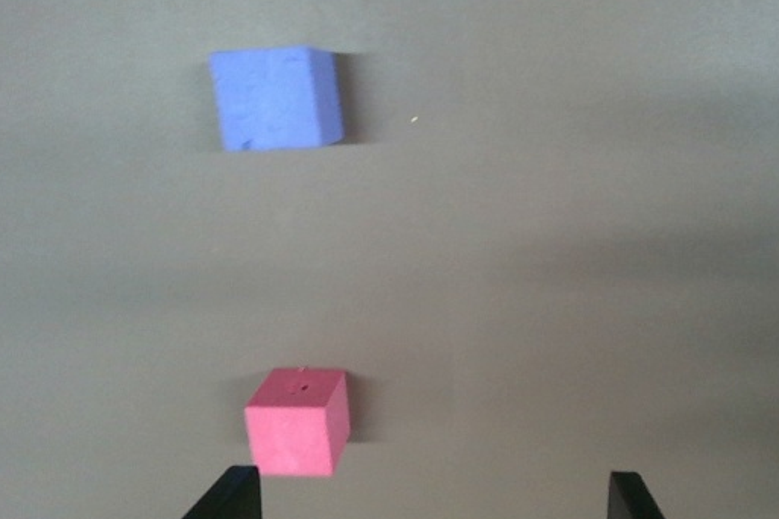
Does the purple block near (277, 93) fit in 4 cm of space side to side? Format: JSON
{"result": false}
